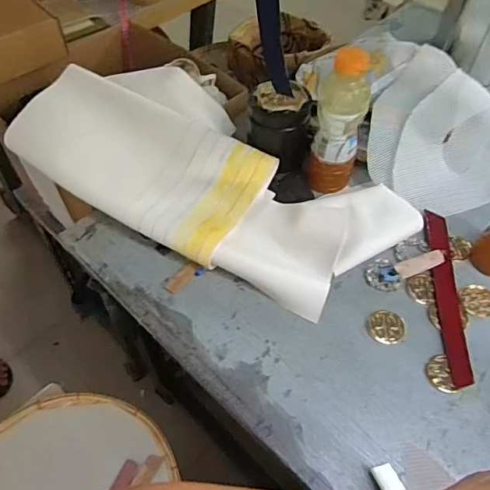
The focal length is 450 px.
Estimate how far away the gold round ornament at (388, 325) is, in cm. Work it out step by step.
Edge pixels: (365, 327), (406, 327)
Actual size ≈ 5.1 cm
Size in the image = 406 − 365 = 41 px
Depth = focal length × actual size ÷ size in the image = 450 × 5.1 ÷ 41 = 56.0 cm
